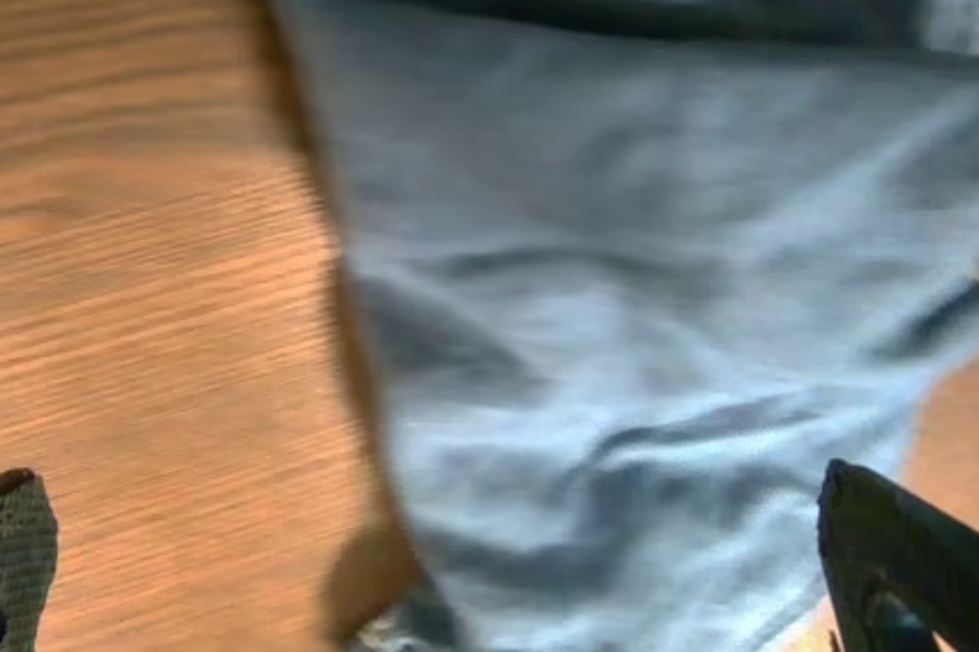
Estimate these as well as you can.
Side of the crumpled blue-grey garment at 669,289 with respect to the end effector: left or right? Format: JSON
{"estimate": "right"}
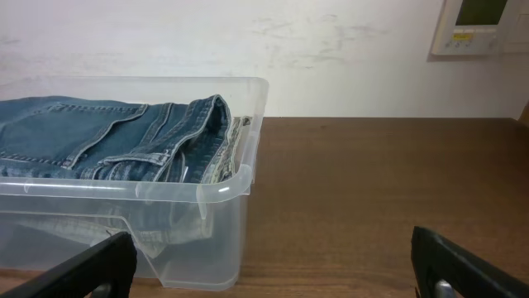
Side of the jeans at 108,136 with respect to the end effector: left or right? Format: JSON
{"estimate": "left"}
